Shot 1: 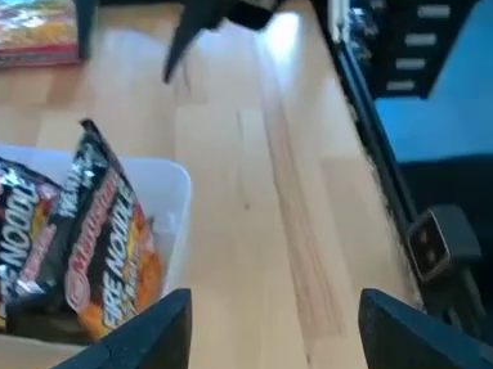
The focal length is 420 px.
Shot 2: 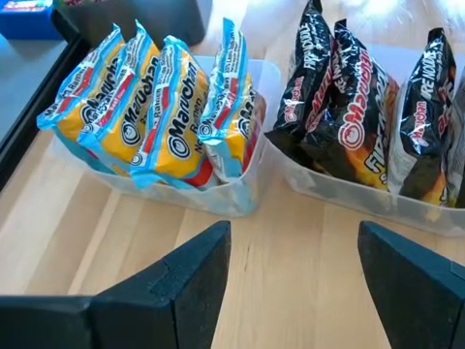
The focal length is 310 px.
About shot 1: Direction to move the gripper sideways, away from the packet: right.
